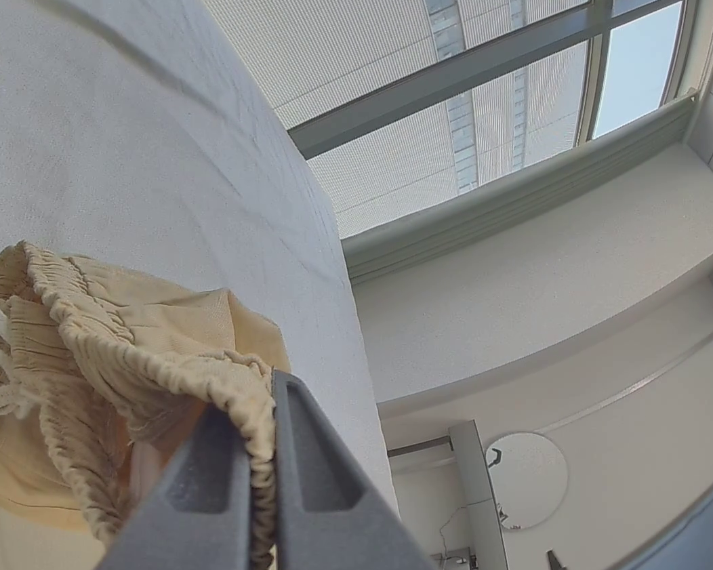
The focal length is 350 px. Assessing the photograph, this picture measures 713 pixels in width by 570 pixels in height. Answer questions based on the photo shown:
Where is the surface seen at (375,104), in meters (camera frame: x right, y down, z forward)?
(0.114, -0.762, 1.405)

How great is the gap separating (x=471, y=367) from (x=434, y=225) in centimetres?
82.4

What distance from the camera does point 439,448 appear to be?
2.465 meters

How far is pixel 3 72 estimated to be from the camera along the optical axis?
153 millimetres

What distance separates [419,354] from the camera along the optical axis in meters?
2.161

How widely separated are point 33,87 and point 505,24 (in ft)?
5.704

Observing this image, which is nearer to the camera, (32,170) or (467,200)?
(32,170)

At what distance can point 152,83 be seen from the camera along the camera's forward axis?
388 millimetres

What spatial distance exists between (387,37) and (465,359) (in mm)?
1712

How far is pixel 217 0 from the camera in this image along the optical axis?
33.27 inches

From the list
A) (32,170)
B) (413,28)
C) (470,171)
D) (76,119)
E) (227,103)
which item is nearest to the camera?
(32,170)

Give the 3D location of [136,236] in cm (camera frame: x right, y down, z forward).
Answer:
(-22.0, -4.2, 30.8)

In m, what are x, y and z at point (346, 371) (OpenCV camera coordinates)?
(-0.021, 0.236, 0.987)

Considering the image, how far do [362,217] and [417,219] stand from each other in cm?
30.6

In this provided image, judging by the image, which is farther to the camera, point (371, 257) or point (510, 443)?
point (510, 443)

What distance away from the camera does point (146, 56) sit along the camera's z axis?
38.2 centimetres

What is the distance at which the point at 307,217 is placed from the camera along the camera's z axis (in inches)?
43.35

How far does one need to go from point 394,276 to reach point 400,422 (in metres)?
1.028

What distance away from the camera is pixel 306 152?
57.15 inches

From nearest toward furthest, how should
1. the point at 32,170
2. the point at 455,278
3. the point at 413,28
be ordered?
the point at 32,170 < the point at 413,28 < the point at 455,278

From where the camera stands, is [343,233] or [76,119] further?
[343,233]

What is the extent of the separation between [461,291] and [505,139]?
2.988 ft

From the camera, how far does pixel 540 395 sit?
244.3 centimetres
